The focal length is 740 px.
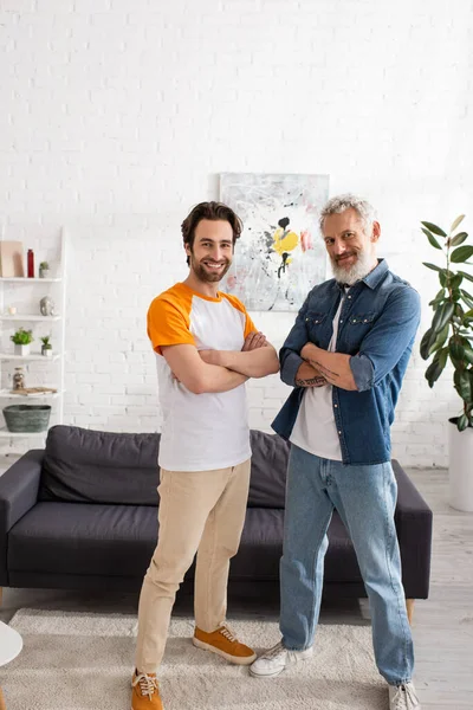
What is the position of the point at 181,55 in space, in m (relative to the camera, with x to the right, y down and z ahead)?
(-0.40, -2.17, 5.37)

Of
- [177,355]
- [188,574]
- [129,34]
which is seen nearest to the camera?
[177,355]

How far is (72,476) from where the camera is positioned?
336 cm

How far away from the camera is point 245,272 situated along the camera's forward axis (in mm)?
5539

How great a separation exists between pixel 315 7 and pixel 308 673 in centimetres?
451

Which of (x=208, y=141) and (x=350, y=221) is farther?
(x=208, y=141)

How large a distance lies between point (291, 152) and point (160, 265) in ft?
4.20

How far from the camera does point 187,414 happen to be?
236cm

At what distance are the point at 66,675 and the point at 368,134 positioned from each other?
4243 millimetres

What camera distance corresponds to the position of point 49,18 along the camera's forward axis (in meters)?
5.38

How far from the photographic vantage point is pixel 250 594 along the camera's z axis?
2959 millimetres

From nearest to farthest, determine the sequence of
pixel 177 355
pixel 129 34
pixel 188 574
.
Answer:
pixel 177 355 → pixel 188 574 → pixel 129 34

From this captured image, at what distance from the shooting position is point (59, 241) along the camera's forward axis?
5.59 metres

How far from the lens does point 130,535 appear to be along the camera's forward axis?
296cm

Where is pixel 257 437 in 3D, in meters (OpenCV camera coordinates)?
(0.10, 0.39, 3.50)

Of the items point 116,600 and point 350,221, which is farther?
point 116,600

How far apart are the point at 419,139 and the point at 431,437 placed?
2.23 metres

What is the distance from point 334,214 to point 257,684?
1.62m

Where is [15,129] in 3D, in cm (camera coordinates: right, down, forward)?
(-163, -167, 548)

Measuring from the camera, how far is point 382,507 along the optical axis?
2.34m

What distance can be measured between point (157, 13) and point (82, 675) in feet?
14.8

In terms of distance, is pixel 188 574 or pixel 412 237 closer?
pixel 188 574

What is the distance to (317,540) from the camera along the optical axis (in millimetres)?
2549
